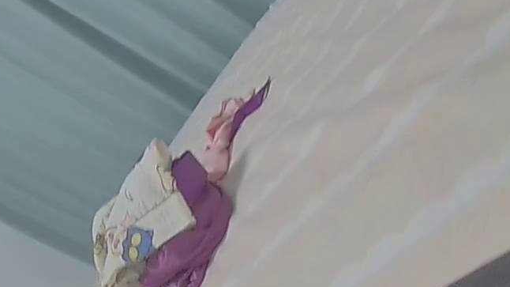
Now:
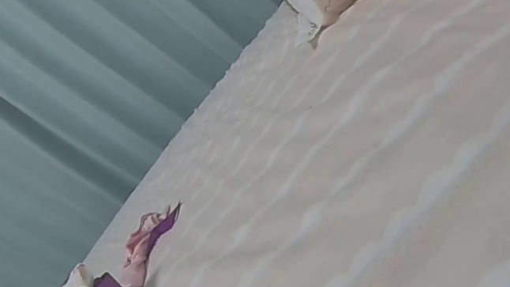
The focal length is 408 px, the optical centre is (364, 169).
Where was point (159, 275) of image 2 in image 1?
[249, 154]
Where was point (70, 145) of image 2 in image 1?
[138, 56]
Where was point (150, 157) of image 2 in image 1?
[225, 56]
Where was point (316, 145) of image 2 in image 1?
out of view
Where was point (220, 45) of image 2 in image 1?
out of view
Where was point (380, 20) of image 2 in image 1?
out of view
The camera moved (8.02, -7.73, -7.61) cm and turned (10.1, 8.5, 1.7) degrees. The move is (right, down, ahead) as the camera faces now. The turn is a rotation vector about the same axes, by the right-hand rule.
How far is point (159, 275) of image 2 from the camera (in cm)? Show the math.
Match in image 1: (249, 154)
Lens distortion: too large to triangulate
Estimated depth ≈ 52.9 cm
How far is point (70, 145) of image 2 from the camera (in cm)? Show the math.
Match in image 1: (138, 56)
Lens distortion: too large to triangulate
Estimated depth ≈ 155.2 cm
